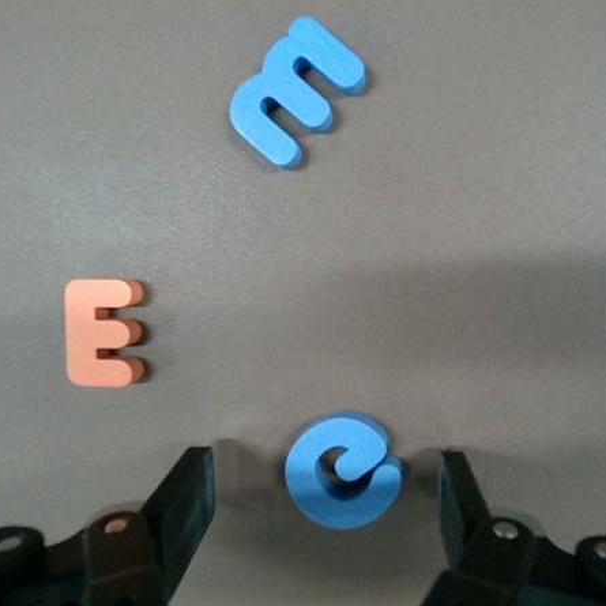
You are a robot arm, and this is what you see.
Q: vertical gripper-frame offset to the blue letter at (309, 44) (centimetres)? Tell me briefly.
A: I'd say 13.0 cm up.
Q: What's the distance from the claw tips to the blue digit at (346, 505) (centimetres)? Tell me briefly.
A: My estimate: 1.7 cm.
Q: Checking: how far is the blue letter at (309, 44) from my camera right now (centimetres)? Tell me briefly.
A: 14.2 cm or so.
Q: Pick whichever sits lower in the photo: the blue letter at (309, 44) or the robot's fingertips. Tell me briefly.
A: In the photo, the robot's fingertips appear lower than the blue letter at (309, 44).
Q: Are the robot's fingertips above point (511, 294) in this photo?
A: No.
